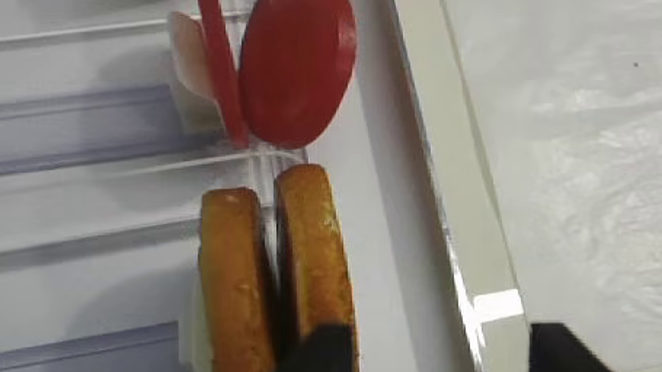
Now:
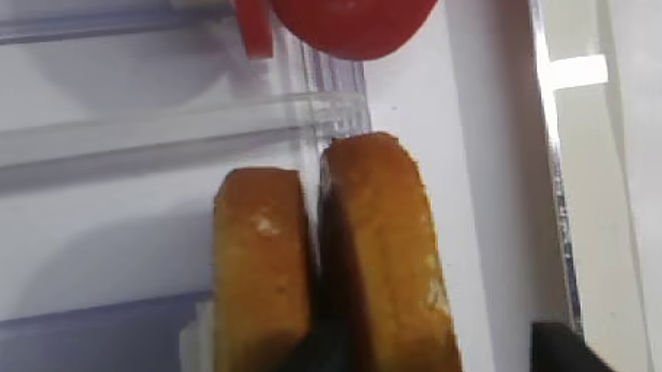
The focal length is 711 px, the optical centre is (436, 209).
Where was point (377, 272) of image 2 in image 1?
[293, 214]
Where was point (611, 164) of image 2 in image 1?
[489, 220]
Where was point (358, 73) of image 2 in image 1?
hidden
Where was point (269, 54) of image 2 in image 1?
[242, 140]
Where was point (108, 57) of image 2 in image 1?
[141, 169]
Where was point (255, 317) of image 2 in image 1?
[220, 239]
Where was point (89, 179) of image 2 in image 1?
[123, 246]
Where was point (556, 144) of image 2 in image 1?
[447, 208]
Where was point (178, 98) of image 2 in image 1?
[186, 192]
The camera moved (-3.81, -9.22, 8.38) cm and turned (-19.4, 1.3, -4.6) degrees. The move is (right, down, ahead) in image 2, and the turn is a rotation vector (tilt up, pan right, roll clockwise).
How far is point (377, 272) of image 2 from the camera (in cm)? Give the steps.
In image 1: (293, 214)
Lens distortion: small
Corrected for the turn = (293, 214) rotated by (19.4, -1.3, 4.6) degrees = (277, -50)
Disparity in y = -50 - 272 = -322 px
Pixels from centre = -50 - 209 = -259 px
Depth = (focal length · move down - pixels from centre · move ahead) / disparity = (711 · (-9.22) - (-259) · 8.38) / (-322) = (-6555.42 - (-2170.42)) / (-322) = -4385 / (-322) = 13.6 cm
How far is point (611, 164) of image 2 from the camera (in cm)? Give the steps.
In image 1: (489, 220)
Lens distortion: small
Corrected for the turn = (489, 220) rotated by (19.4, -1.3, 4.6) degrees = (484, -25)
Disparity in y = -25 - 164 = -189 px
Pixels from centre = -25 - 209 = -234 px
Depth = (focal length · move down - pixels from centre · move ahead) / disparity = (711 · (-9.22) - (-234) · 8.38) / (-189) = (-6555.42 - (-1960.92)) / (-189) = -4594.5 / (-189) = 24.3 cm
